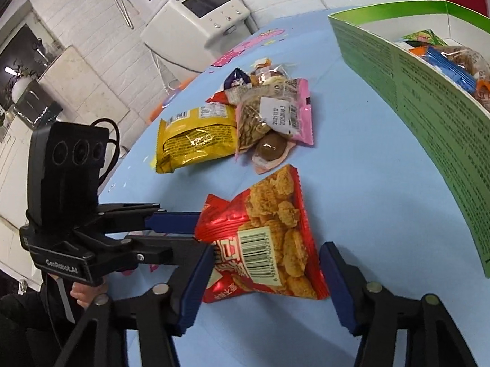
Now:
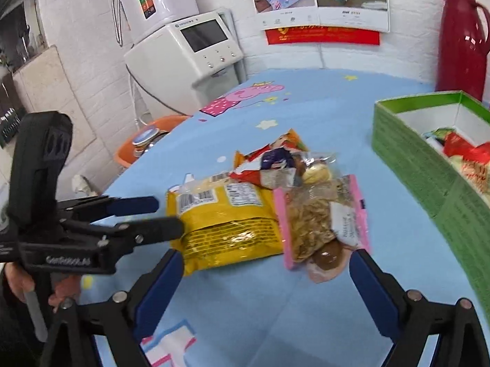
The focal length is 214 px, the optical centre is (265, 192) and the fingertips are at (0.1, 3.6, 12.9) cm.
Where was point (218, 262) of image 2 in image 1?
[185, 161]
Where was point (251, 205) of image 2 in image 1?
[216, 117]
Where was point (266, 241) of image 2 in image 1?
[222, 141]
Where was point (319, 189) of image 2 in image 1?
[255, 89]
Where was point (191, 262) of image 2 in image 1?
[167, 164]
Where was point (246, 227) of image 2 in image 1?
[206, 132]
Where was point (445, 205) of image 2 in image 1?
[397, 88]
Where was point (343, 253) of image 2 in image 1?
[286, 146]
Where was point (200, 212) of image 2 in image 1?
[175, 126]
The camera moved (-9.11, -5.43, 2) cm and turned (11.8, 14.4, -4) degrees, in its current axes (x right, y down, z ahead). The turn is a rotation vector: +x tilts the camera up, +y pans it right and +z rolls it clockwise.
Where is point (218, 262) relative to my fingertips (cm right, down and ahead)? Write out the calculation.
In image 1: (185, 161)
Lens distortion: small
Without the rotation = (185, 161) rotated by (-11.8, -14.4, 4) degrees = (118, 196)
Shift in x = 118 - 218 = -100 px
Pixels from centre = 118 - 265 = -147 px
Depth = (focal length · move right - pixels from centre · move ahead) / shift = (214 · (-9.11) - (-147) · 2) / (-100) = (-1949.54 - (-294)) / (-100) = -1655.54 / (-100) = 16.6 cm
Right of the camera ≈ -3.9 cm
Down from the camera ≈ 5.8 cm
From the fingertips = (right, down, depth) - fingertips = (-3.9, 5.8, 16.6) - (0.1, 3.6, 12.9) = (-4.0, 2.2, 3.7) cm
Between the fingers? no
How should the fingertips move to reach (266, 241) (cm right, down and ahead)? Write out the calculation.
In image 1: (222, 141)
Lens distortion: small
Without the rotation = (222, 141) rotated by (-11.8, -14.4, 4) degrees = (166, 179)
Shift in x = 166 - 266 = -100 px
Pixels from centre = 166 - 265 = -99 px
Depth = (focal length · move right - pixels from centre · move ahead) / shift = (214 · (-9.11) - (-99) · 2) / (-100) = (-1949.54 - (-198)) / (-100) = -1751.54 / (-100) = 17.5 cm
Right of the camera = (x - centre x) · depth / focal length = (266 - 265) · 17.5 / 214 = 0.1 cm
Down from the camera = (y - centre y) · depth / focal length = (241 - 192) · 17.5 / 214 = 4.0 cm
From the fingertips = (right, down, depth) - fingertips = (0.1, 4.0, 17.5) - (0.1, 3.6, 12.9) = (0.0, 0.4, 4.6) cm
Between the fingers? no
